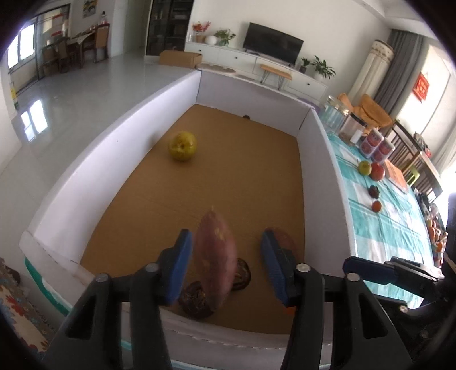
Pushing the sweet potato away from the dark fruit seen at (374,191): right or left, camera view?
=> Left
If depth keying removed only the more distant of the dark fruit seen at (374,191) and the sweet potato, would the sweet potato disappear from the picture?
=> No
With two side-by-side cameras at this spot, which would have the bigger pixel offset between views: the green fruit seen at (364,166) or the yellow-green fruit seen at (182,145)?
=> The yellow-green fruit
From the viewpoint of someone standing in front of the camera but facing away from the lens, on which side, left or right, does the sweet potato sit relative to the dark fruit seen at (374,191)?
=> Left
Should a person facing the camera turn right to look at the white-walled box seen at (322,159)?
=> No
Rotate this image 180 degrees: would the yellow-green fruit seen at (182,145) then appear higher than the sweet potato?
=> No
